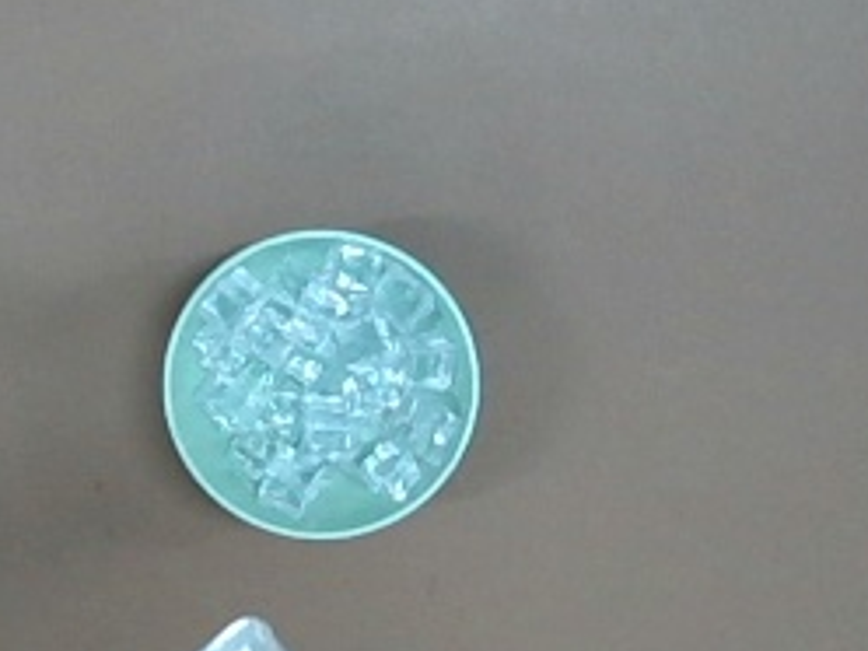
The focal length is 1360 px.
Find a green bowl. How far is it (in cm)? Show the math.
Position in the image: (348, 512)
Edge pixels: (166, 386), (477, 386)
Size in the image = 477 - 166 = 311 px
Physical size: about 13.4 cm
Depth = focal length * physical size / size in the image = 1360 * 13.4 / 311 = 58.6 cm
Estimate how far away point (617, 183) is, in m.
0.619
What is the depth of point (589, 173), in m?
0.618
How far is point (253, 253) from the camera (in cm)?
57.8
